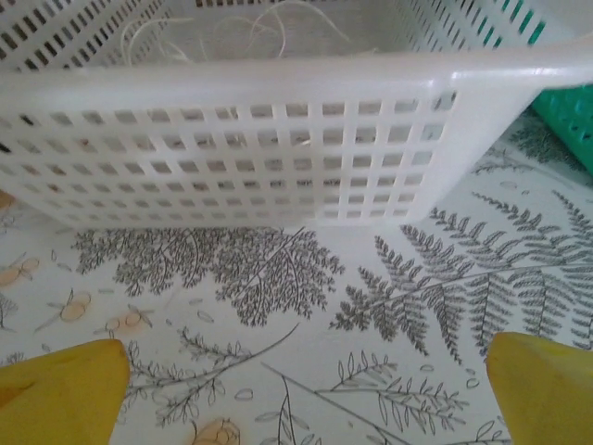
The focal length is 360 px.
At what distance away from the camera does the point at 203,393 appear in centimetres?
14.0

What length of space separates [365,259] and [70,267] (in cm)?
14.9

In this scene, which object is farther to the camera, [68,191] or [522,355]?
[68,191]

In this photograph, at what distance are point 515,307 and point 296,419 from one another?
4.08 inches

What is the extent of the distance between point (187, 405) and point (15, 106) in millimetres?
114

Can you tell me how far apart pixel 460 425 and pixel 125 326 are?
0.463 ft

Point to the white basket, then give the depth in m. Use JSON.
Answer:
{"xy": [279, 78], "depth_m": 0.084}

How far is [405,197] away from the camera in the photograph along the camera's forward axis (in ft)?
0.510

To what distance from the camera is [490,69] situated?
8.1cm

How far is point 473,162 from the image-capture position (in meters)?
0.133

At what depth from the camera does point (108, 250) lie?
188 millimetres

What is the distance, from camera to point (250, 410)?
5.30 inches

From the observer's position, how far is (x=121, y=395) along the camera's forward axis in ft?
0.306

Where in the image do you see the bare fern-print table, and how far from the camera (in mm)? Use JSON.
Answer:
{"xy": [306, 279], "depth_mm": 170}

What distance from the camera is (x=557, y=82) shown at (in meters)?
0.083

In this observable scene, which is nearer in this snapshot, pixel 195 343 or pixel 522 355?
pixel 522 355

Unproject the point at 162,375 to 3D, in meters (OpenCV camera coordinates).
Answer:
(-0.056, 0.061, 0.145)

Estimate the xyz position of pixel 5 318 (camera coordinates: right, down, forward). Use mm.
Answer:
(-137, 44, 166)
